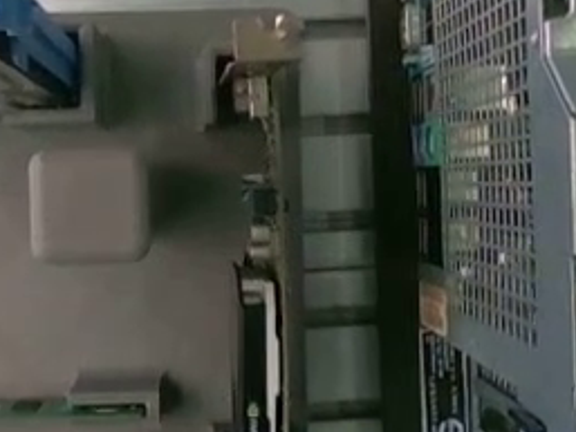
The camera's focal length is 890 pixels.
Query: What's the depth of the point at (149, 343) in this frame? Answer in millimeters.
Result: 362 mm.
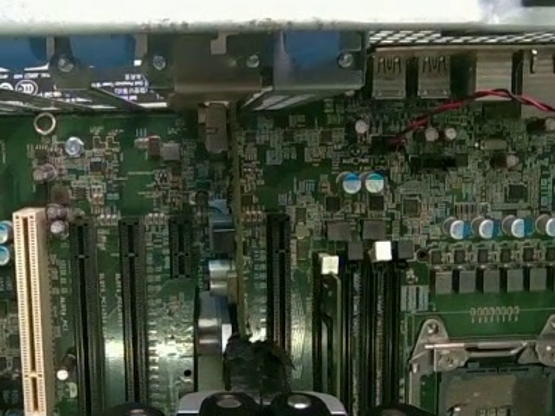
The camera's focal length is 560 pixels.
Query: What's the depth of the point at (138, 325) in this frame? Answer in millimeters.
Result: 234 mm.
